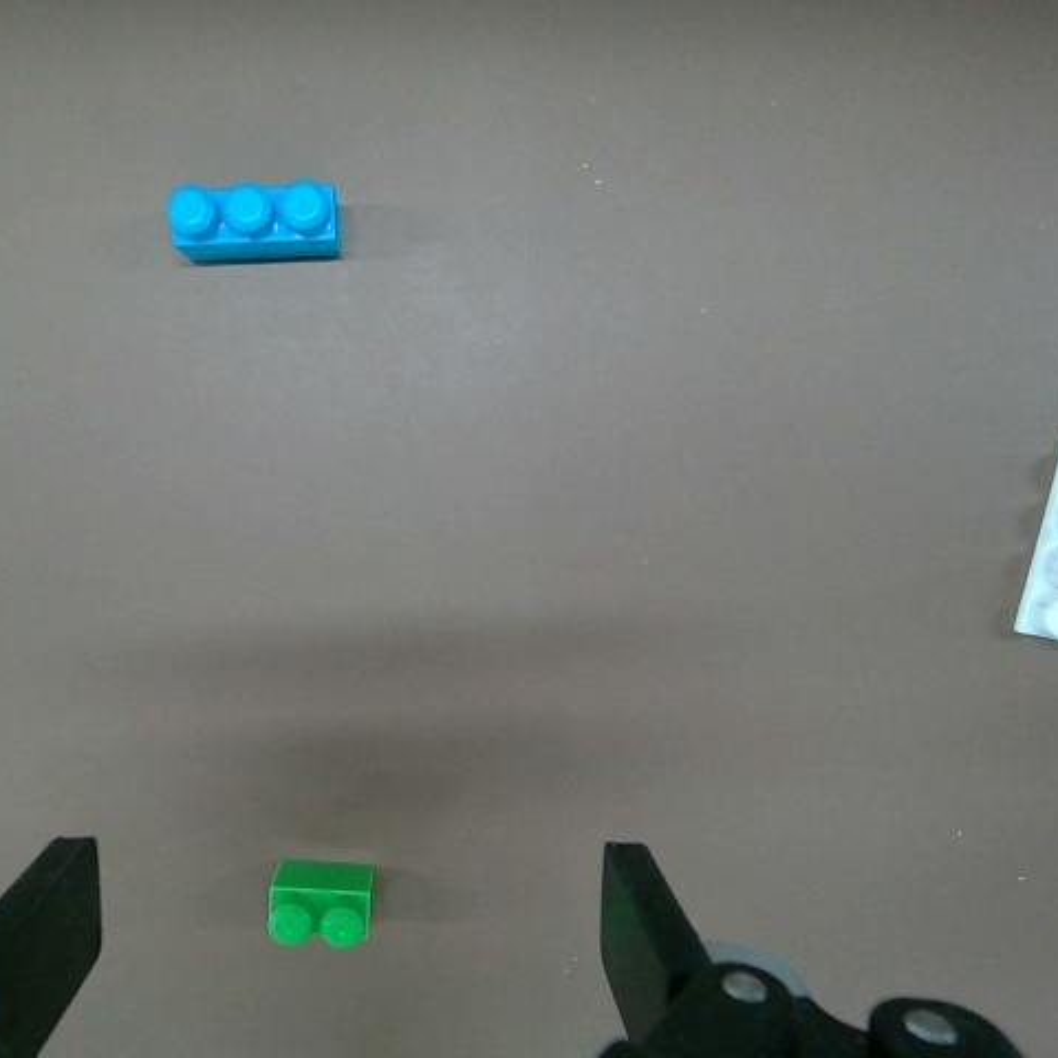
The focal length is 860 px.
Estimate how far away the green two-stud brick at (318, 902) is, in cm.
52.8
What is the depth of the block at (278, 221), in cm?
48.3
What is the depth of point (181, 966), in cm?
57.4
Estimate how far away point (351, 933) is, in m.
0.511
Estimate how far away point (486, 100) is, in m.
0.515
